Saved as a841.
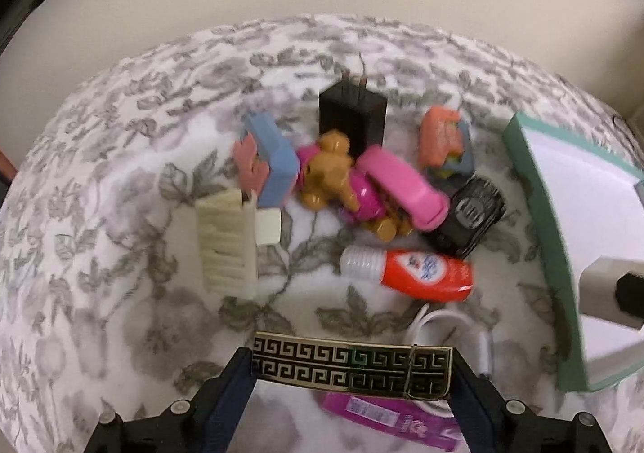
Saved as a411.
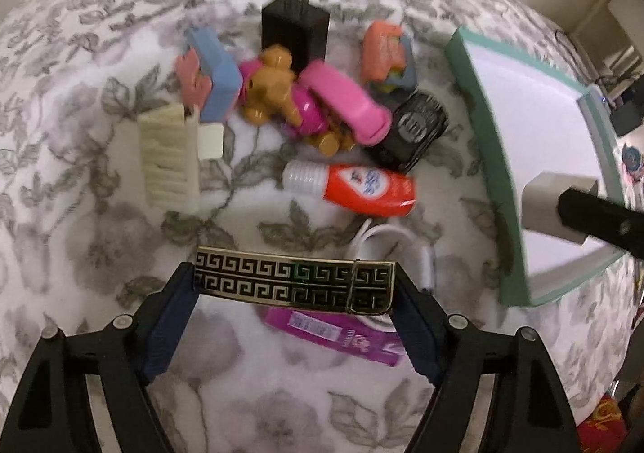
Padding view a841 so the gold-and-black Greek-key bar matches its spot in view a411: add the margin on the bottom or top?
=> bottom
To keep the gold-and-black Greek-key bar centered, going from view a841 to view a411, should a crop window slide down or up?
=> up
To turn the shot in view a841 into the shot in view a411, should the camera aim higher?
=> no
